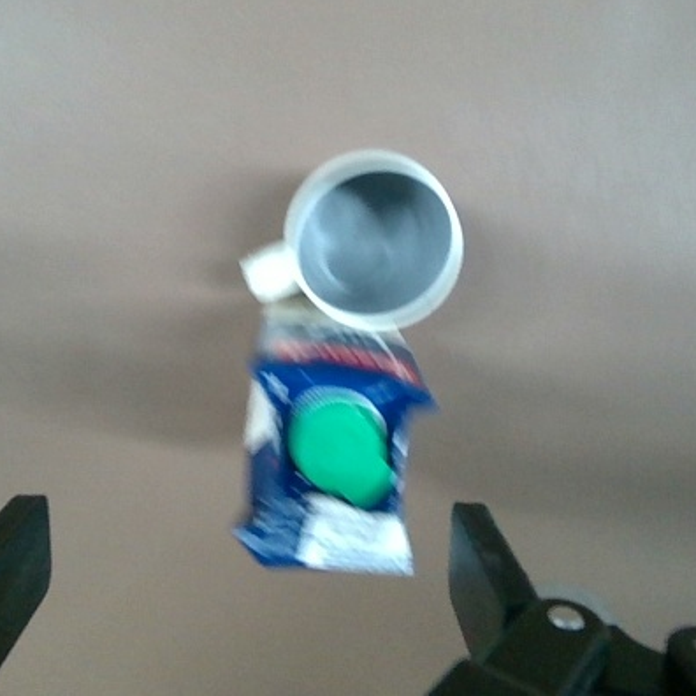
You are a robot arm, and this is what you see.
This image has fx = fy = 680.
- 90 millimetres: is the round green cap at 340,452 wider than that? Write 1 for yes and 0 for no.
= 0
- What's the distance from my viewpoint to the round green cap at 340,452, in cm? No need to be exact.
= 26
